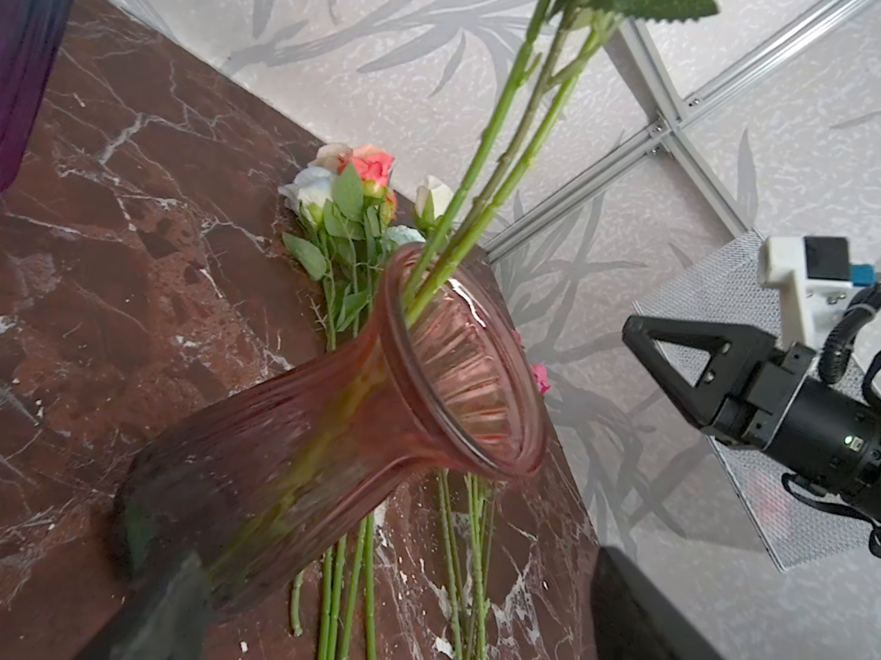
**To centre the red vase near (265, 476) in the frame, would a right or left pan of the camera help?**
left

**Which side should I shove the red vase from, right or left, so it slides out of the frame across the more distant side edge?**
left

